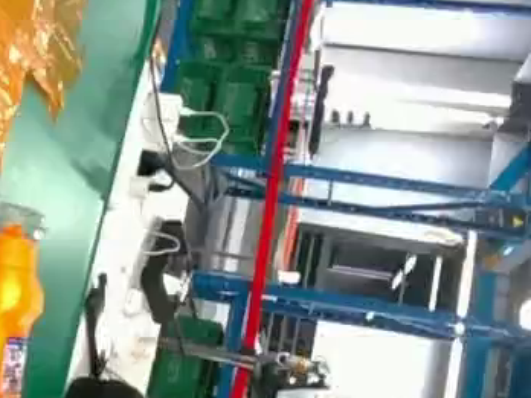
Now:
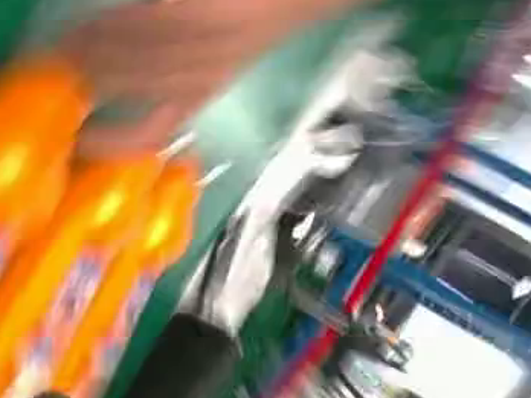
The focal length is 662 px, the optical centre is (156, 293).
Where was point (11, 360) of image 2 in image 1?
out of view
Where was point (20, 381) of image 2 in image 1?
out of view
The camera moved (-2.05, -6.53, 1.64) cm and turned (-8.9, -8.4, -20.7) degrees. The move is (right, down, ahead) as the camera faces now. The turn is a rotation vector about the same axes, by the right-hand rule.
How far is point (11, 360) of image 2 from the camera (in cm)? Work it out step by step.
Match in image 1: out of view, so can't triangulate
Depth ≈ 44.6 cm
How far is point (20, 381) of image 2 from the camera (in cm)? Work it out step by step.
Match in image 1: out of view, so can't triangulate
Depth ≈ 46.5 cm
